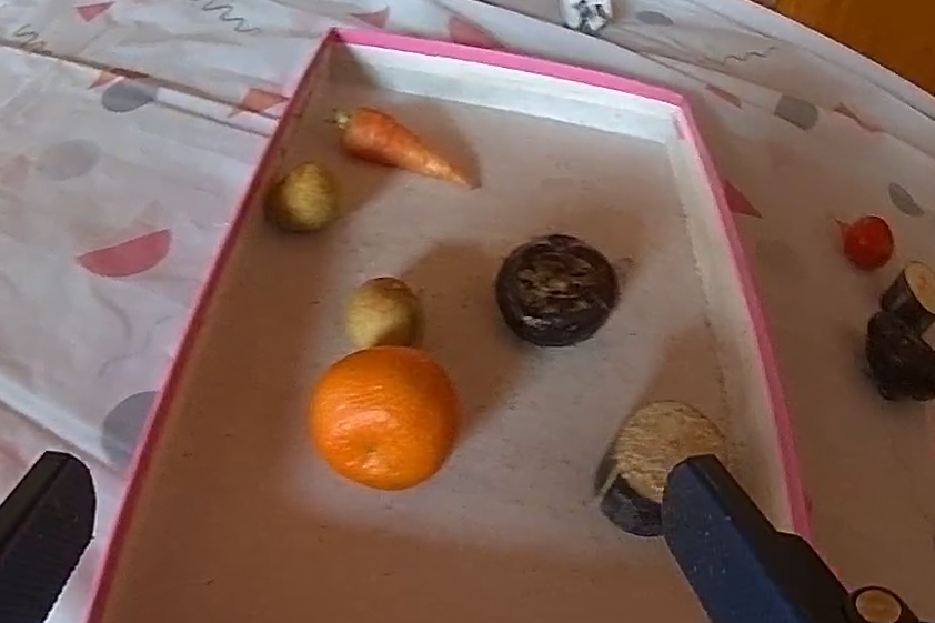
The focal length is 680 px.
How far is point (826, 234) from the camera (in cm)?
31.1
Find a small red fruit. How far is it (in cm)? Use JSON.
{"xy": [867, 242], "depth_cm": 29.0}
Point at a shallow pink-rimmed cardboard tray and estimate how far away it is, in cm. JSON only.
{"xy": [472, 613], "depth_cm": 16.7}
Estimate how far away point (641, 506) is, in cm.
17.4
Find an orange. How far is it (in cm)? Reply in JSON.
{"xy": [385, 403], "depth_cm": 17.2}
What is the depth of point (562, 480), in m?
0.198
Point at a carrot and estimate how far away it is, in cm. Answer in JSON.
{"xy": [373, 138], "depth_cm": 28.5}
